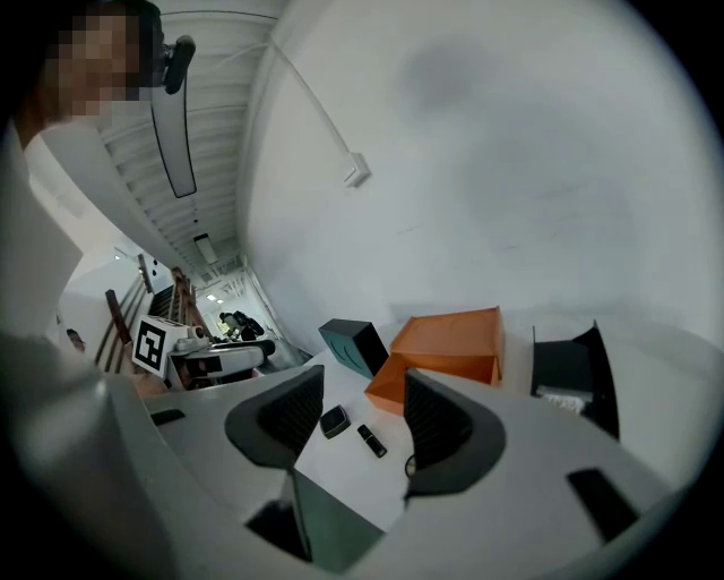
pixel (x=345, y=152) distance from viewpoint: 501 millimeters
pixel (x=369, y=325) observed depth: 414 millimeters
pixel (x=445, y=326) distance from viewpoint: 383 millimeters
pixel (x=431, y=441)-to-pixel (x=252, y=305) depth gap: 4080 millimeters
